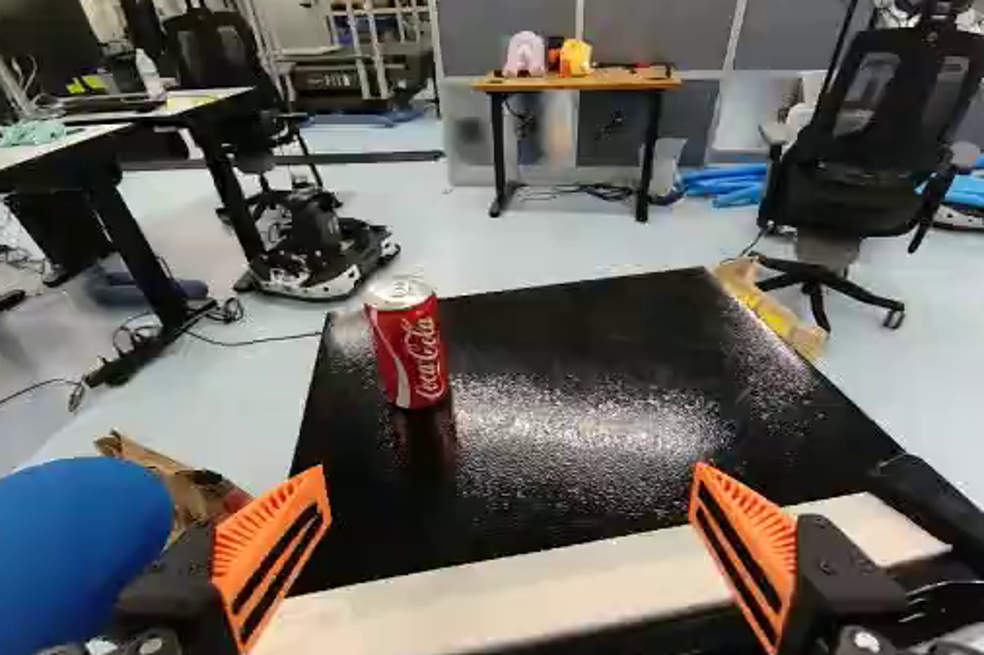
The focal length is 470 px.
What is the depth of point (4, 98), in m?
1.437
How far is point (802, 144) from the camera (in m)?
1.606
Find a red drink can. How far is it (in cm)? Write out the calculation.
Position in the image: (407, 341)
Edges: (395, 281), (420, 407)
Size in pixels = sqrt((420 - 395)**2 + (407 - 281)**2) = 128 px
Physical size ~ 10.9 cm
Distance from the camera = focal length * physical size / size in pixels = 470 * 10.9 / 128 = 40.0 cm
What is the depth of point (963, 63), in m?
1.224
